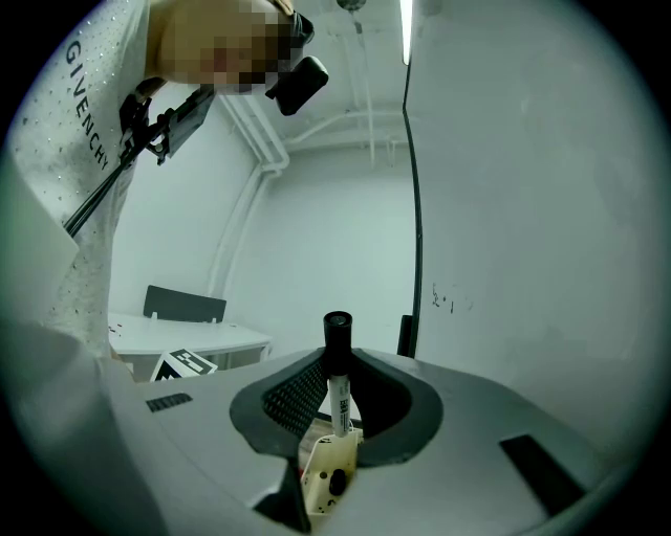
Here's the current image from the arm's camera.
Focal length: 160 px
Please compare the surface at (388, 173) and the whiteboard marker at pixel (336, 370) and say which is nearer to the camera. whiteboard marker at pixel (336, 370)
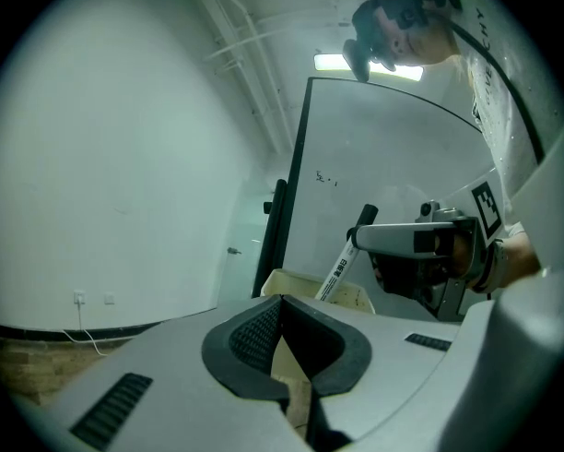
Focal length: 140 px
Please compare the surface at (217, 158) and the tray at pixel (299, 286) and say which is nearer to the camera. tray at pixel (299, 286)
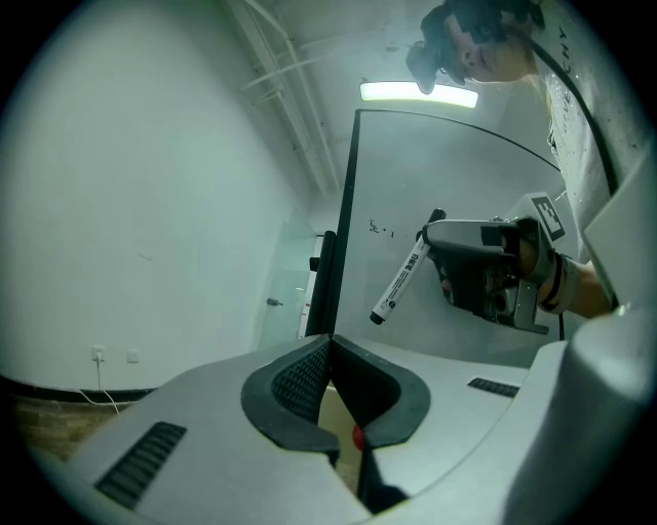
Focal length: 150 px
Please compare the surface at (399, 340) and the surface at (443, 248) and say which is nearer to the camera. surface at (443, 248)
